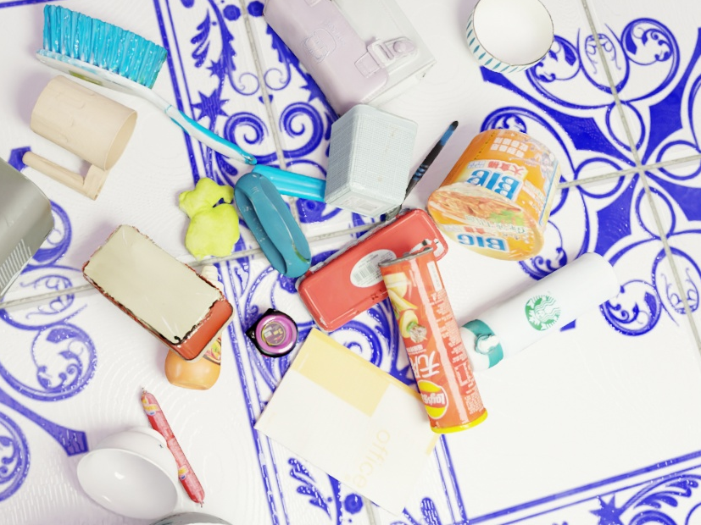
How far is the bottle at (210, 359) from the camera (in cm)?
93.3
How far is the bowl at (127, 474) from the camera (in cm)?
87.8
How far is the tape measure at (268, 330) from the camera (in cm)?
95.1
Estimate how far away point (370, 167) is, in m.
0.934
